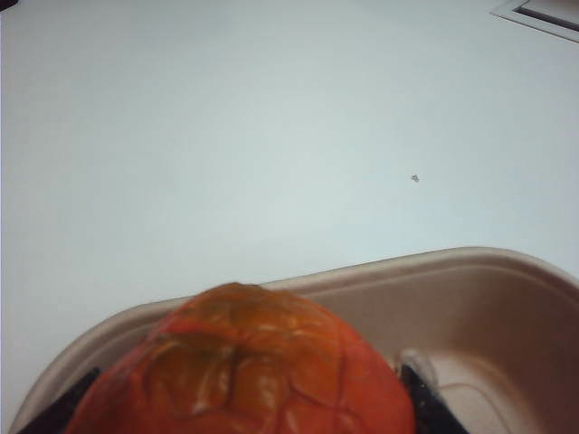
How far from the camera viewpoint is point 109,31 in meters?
0.400

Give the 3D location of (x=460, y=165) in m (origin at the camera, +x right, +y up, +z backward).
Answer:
(0.098, 0.030, -0.244)

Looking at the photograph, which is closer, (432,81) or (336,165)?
(336,165)

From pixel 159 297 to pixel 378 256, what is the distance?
0.357 feet

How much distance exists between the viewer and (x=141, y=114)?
0.302 meters

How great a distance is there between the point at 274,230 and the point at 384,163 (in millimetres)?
81

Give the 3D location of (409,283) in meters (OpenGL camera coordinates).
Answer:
(0.043, -0.025, -0.153)

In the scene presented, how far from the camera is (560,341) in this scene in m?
0.141

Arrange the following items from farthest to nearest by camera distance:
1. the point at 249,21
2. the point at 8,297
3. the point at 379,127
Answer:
the point at 249,21, the point at 379,127, the point at 8,297

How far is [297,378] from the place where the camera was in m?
0.072

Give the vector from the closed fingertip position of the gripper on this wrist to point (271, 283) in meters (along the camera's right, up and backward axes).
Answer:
(0.001, 0.013, -0.052)

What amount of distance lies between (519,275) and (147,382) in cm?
12.8

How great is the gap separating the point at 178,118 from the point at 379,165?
148 mm

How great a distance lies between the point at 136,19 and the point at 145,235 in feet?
0.949

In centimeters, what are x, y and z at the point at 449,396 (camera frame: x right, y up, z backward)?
(5.9, -6.9, -15.9)

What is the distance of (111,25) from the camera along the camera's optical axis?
1.335 ft

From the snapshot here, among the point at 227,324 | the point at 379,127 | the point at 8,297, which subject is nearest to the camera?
the point at 227,324

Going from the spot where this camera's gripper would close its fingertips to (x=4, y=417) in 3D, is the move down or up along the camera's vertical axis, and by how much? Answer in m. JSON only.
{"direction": "down", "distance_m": 0.045}

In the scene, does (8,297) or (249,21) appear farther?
(249,21)

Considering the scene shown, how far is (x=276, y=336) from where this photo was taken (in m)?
0.079

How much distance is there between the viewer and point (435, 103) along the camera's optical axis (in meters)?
0.285

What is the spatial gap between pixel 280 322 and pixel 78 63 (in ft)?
1.205

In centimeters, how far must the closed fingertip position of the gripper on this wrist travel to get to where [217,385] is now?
2.8

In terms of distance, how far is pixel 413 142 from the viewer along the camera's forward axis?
260 mm

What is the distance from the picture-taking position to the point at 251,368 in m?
0.072

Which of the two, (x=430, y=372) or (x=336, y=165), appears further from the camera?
(x=336, y=165)

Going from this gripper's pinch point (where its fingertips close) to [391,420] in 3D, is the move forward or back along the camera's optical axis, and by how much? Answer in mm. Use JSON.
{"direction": "back", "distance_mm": 18}
